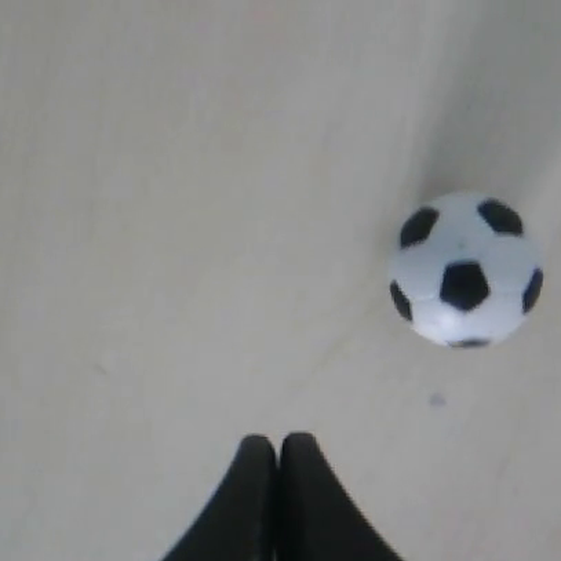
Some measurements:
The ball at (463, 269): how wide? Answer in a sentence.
For the ball at (463, 269), the width is 3.1 centimetres.
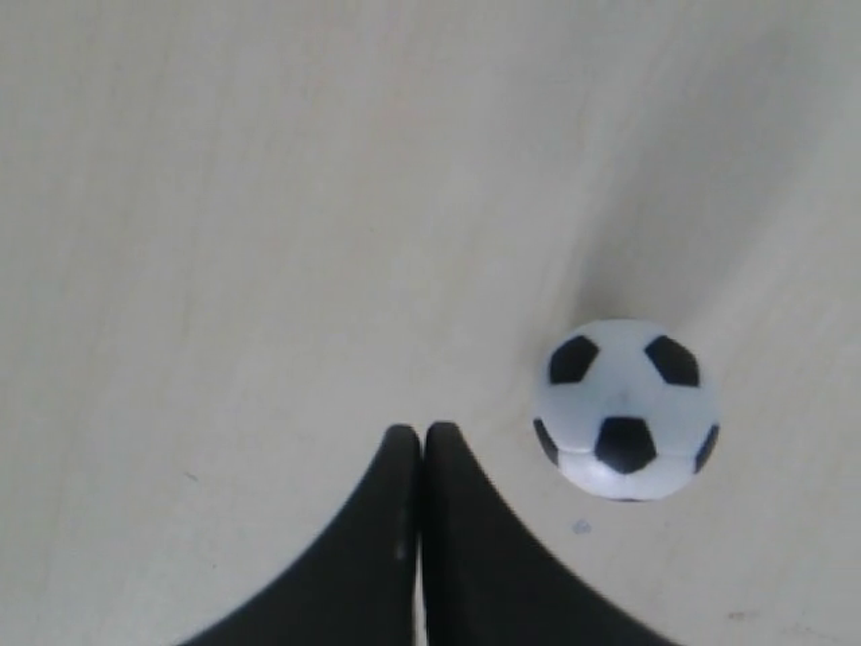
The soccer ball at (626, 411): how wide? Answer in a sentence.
For the soccer ball at (626, 411), the width is 3.2 centimetres.
